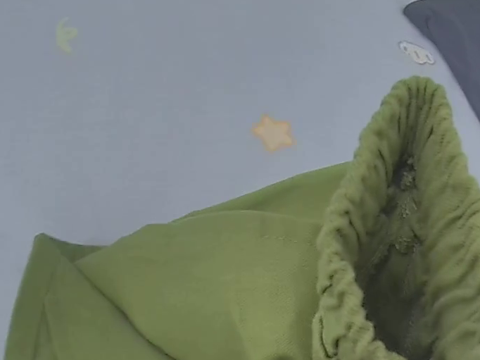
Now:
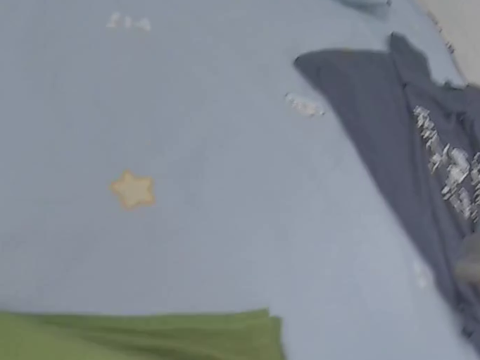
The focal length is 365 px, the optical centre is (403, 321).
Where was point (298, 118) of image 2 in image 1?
[412, 66]
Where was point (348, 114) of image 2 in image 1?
[457, 62]
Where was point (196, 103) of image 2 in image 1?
[319, 52]
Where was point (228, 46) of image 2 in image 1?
out of view
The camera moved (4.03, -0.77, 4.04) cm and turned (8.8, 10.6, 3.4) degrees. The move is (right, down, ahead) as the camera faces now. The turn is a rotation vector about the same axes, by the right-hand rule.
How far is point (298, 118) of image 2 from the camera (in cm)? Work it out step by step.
Same point in image 1: (412, 66)
Lens distortion: too large to triangulate
Estimated depth ≈ 37.6 cm
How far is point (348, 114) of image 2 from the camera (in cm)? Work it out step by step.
Same point in image 1: (457, 62)
Lens distortion: too large to triangulate
Estimated depth ≈ 42.4 cm
